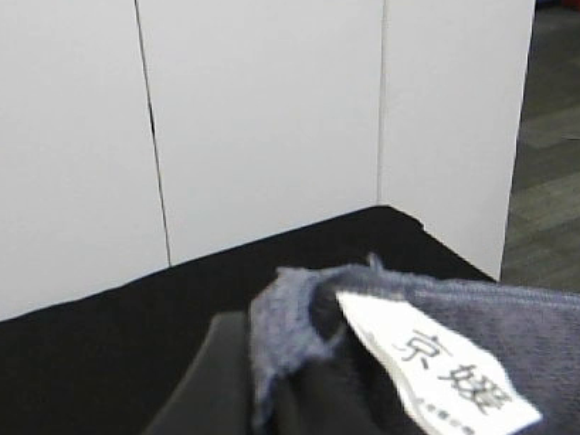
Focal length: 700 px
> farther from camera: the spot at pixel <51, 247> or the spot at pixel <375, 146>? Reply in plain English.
The spot at pixel <375, 146> is further.
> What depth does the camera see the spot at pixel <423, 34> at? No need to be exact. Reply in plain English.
I'd estimate 46 in.
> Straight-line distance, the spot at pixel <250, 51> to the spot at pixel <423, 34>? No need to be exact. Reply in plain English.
Around 13 in, point to point.
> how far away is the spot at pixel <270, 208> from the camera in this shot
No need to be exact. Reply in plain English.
About 46 in from the camera.
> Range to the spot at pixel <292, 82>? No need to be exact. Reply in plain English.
43 in from the camera.
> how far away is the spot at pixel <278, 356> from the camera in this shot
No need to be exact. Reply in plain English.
4 in from the camera.
